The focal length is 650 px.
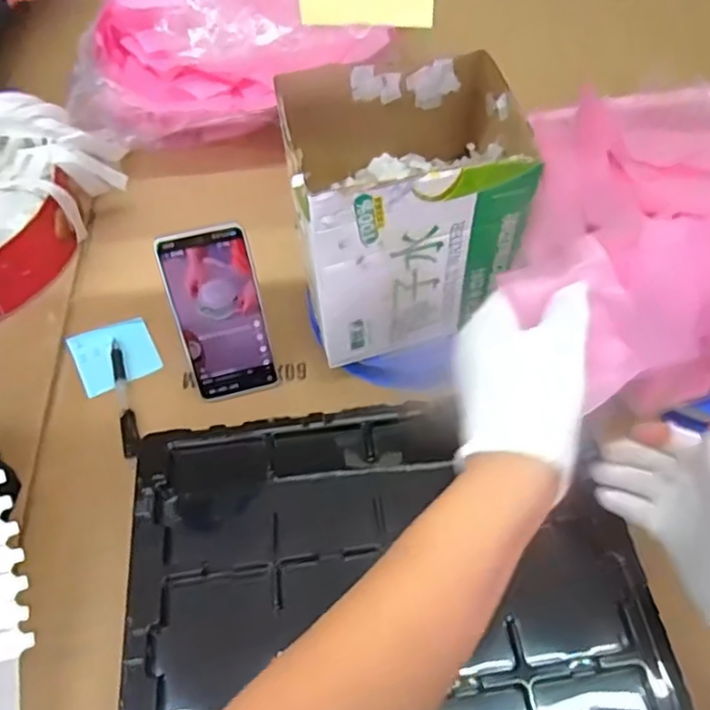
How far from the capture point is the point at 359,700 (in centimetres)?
29.5

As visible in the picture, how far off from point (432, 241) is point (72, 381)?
391 mm

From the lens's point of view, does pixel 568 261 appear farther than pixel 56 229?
No

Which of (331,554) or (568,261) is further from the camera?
(331,554)

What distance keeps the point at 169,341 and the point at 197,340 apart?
8.8 centimetres

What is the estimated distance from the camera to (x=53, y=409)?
2.101 feet

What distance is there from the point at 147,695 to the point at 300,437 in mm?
210

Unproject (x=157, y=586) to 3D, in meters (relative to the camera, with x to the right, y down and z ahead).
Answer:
(-0.144, 0.169, 0.481)

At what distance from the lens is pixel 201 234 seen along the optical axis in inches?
22.14

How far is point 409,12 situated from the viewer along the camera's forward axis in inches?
14.29

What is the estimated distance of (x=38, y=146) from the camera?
738mm

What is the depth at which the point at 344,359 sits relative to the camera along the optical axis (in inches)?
23.53

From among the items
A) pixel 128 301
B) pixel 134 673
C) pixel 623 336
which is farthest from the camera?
pixel 128 301

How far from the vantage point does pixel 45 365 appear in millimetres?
671

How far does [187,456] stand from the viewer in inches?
21.03

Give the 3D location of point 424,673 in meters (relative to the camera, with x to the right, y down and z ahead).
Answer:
(0.033, 0.150, 0.304)

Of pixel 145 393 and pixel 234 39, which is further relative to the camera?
pixel 234 39

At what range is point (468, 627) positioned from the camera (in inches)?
12.01

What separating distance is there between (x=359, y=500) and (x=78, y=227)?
1.533ft

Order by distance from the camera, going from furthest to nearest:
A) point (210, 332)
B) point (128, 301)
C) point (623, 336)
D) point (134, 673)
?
point (128, 301)
point (210, 332)
point (134, 673)
point (623, 336)

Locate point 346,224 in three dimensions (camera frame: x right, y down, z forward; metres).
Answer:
(-0.006, -0.095, 0.470)

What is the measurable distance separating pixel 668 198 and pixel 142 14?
689 millimetres

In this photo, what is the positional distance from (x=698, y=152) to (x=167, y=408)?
0.528 metres
